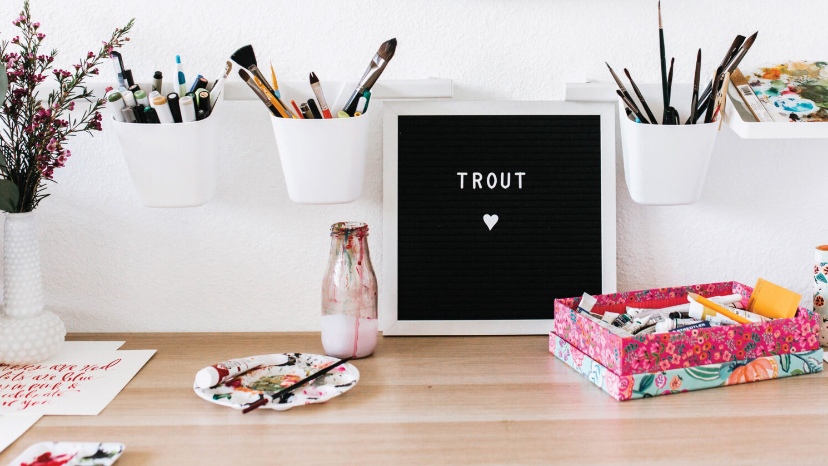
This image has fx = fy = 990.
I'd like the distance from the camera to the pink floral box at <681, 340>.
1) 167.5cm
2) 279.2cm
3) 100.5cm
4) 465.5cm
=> 3)
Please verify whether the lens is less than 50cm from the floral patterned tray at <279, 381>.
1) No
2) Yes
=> 1)
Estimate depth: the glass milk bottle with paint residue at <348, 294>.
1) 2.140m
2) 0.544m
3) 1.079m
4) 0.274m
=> 3)
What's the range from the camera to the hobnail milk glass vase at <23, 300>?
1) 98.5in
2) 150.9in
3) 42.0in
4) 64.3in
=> 3)
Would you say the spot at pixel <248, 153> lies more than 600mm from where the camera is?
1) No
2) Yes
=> 2)
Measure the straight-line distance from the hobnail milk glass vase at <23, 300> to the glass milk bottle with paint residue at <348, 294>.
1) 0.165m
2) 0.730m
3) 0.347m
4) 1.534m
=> 3)
